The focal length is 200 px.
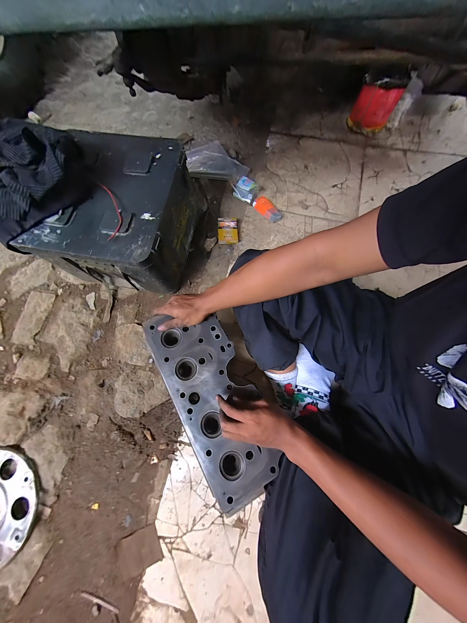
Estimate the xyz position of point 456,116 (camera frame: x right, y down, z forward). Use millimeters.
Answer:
(908, -791, 800)

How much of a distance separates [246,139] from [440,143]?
0.763 meters

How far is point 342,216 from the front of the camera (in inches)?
26.95

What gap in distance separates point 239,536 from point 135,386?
0.442 metres

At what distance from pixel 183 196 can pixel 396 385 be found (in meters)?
0.690

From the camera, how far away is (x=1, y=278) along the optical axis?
0.712 m

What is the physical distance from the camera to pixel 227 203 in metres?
0.752

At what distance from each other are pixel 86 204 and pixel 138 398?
524 millimetres

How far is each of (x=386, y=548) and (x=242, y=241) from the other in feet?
2.399

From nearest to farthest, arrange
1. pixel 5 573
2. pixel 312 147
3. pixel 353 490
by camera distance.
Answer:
pixel 353 490 → pixel 5 573 → pixel 312 147

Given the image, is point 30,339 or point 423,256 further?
point 30,339

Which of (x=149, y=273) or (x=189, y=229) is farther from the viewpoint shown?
(x=189, y=229)

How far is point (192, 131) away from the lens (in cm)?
86.8

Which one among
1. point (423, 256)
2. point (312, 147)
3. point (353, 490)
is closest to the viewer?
point (423, 256)

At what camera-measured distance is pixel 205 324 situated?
0.481 m

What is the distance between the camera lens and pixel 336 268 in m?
0.276

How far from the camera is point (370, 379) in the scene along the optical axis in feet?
1.302

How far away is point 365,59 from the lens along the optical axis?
482 mm

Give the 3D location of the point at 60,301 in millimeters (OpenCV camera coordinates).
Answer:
(-584, -34, 665)

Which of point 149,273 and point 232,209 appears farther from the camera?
point 232,209

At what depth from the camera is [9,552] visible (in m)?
0.465

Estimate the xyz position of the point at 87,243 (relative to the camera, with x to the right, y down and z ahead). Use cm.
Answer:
(-34.2, -15.9, 46.1)

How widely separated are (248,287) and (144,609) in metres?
0.758
